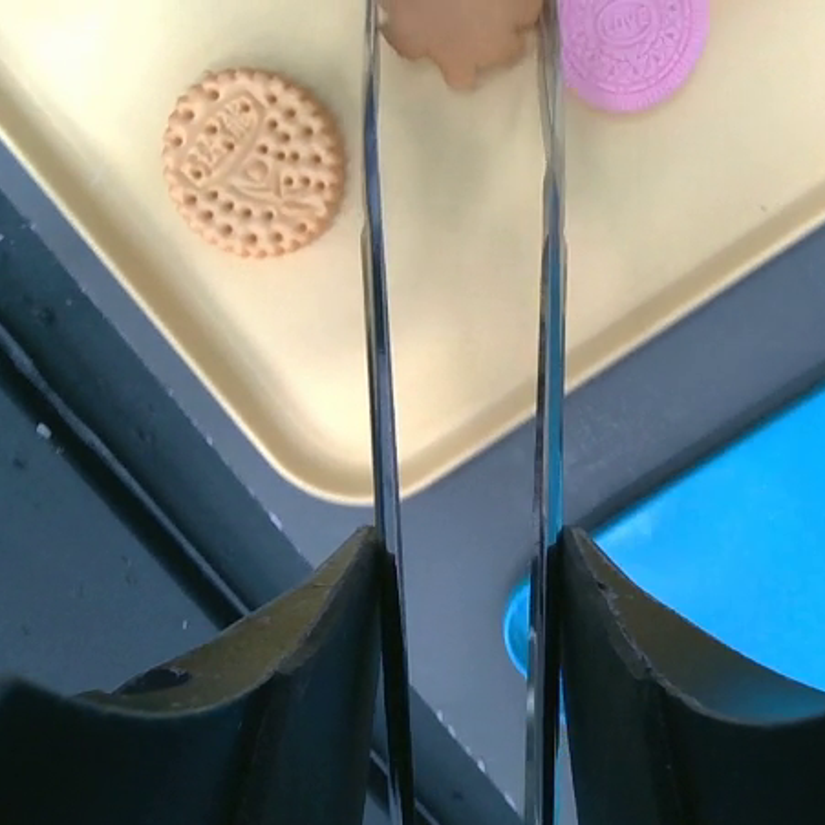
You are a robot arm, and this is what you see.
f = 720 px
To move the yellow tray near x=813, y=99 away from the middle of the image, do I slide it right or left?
right
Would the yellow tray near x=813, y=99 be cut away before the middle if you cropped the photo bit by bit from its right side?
yes
